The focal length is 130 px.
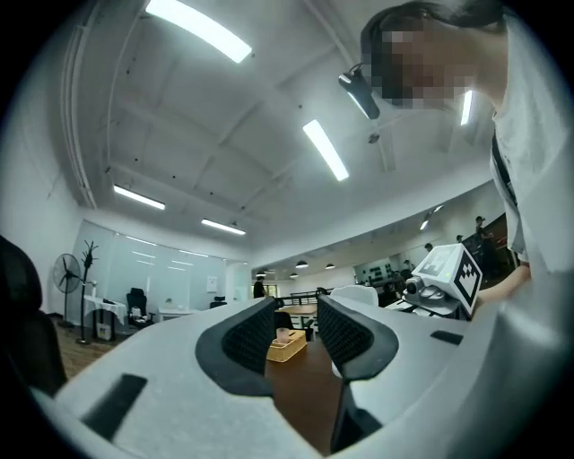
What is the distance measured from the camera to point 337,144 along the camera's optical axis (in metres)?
2.504

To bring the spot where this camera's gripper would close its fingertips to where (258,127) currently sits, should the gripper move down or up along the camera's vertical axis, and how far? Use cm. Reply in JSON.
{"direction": "up", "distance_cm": 190.1}

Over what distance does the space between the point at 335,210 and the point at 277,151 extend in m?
2.041

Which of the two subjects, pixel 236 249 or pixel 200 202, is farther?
pixel 236 249

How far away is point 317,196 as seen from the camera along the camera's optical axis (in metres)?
3.896

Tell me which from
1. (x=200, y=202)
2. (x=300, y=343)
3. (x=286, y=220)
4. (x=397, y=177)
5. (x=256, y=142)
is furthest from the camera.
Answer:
(x=286, y=220)

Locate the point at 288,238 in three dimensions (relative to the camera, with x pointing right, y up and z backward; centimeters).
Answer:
(-11.4, -28.9, -417.2)

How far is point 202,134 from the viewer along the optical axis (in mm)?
1920

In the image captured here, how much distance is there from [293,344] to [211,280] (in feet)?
12.331

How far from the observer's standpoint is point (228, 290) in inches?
160.63

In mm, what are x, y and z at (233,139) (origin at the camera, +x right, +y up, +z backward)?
(-1121, 1735, -2209)

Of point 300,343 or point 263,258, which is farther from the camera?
point 263,258

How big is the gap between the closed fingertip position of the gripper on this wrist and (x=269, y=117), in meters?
2.730

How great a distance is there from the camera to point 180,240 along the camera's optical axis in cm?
316.8

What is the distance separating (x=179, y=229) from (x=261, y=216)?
2610mm

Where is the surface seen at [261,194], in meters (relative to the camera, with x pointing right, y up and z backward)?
(-0.847, 0.985, -3.641)

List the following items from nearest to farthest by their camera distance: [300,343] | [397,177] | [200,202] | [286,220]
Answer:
[300,343] < [397,177] < [200,202] < [286,220]

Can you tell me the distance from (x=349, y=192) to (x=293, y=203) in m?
1.700

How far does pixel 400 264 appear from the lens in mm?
3601

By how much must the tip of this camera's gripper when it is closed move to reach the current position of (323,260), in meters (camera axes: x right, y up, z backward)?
(1.133, -1.077, -4.717)

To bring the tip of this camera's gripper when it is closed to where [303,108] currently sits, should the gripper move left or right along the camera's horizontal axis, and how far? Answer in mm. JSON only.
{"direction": "right", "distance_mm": 185}

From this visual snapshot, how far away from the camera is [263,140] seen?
232.9cm

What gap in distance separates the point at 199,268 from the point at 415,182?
6.018 meters

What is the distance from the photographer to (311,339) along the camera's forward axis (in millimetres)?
1389

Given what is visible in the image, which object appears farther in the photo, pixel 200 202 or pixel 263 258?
pixel 263 258

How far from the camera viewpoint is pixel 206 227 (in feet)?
13.036

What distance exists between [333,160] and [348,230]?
73.66 inches
